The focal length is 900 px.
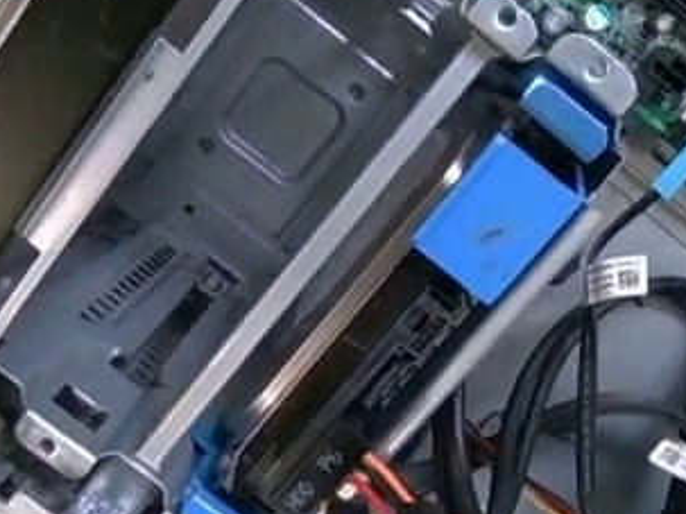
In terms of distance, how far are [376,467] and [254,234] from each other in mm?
162

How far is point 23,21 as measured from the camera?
0.491 ft

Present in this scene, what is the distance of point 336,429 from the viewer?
17.6 cm

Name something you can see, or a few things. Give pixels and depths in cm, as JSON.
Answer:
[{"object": "disk", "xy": [352, 388], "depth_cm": 18.2}]

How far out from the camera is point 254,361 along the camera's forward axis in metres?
0.189

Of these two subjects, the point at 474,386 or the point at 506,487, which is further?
the point at 474,386

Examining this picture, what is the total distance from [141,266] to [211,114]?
7.0 cm

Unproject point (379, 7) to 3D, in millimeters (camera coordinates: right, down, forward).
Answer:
(12, -86, 313)

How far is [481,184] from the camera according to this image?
0.167 metres

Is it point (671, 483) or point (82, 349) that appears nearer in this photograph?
point (82, 349)

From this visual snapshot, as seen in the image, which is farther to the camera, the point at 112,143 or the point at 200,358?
the point at 200,358

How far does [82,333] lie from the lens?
0.725 ft

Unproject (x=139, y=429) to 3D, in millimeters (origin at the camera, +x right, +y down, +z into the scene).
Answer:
(-46, 38, 197)

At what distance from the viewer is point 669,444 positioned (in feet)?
1.048

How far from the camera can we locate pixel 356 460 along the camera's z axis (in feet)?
0.577

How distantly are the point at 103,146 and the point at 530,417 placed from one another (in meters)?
0.182

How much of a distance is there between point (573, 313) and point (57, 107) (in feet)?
0.676

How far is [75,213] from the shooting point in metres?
0.164
